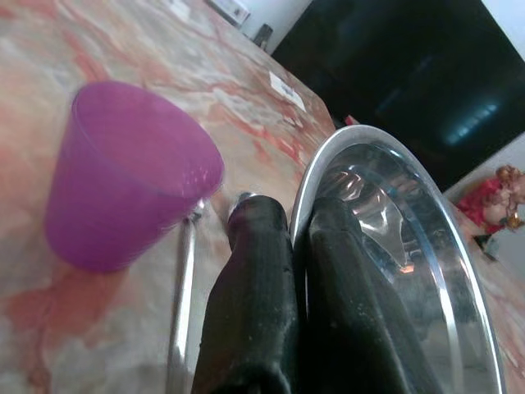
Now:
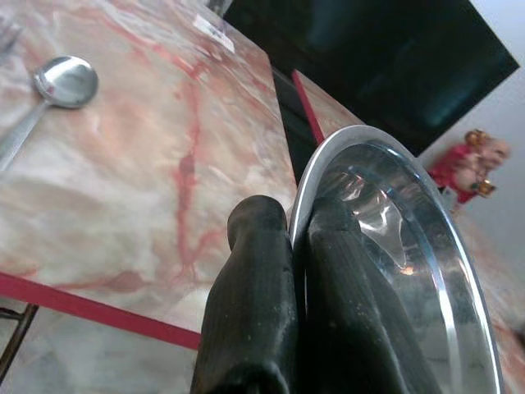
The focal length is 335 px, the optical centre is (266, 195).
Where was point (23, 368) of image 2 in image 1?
out of view
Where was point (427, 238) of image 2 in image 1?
moved
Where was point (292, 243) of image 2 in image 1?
on the gripper
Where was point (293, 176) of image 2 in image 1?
hidden
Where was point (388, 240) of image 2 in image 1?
moved
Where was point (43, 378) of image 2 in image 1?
out of view
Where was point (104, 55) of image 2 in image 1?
[242, 163]
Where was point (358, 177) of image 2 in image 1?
moved
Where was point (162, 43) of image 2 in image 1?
[266, 126]
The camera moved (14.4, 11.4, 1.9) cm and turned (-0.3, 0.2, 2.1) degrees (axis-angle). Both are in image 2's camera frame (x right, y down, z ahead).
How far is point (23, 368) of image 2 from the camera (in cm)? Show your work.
Same point in image 1: out of view, so can't triangulate
Depth by eye ≈ 73.9 cm
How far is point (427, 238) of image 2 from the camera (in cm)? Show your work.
Same point in image 1: it moved, so can't triangulate
Depth by eye ≈ 18.6 cm
